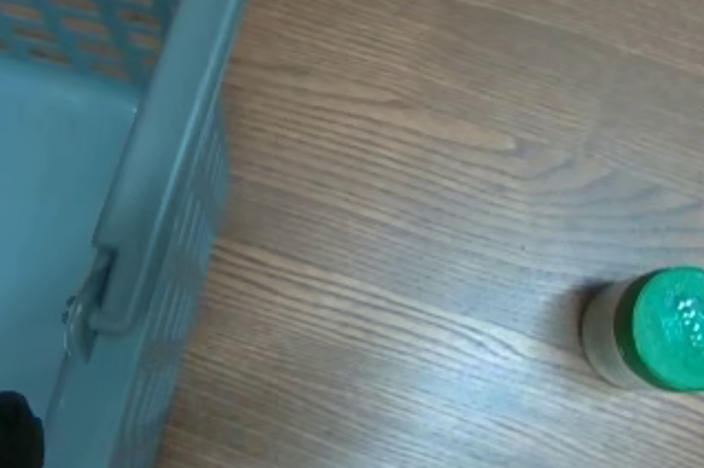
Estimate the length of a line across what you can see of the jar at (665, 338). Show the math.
Real size ~ 6.0 cm
Edges: (665, 270), (665, 387)
Size in pixels = 387 - 270 = 117 px
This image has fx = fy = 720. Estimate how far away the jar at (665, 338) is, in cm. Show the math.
Depth = focal length * real size / size in pixels = 720 * 6.0 / 117 = 36.9 cm
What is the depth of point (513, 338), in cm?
45.0
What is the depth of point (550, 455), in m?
0.435
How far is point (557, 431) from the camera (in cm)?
43.9
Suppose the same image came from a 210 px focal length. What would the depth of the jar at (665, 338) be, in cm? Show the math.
Depth = focal length * real size / size in pixels = 210 * 6.0 / 117 = 10.8 cm
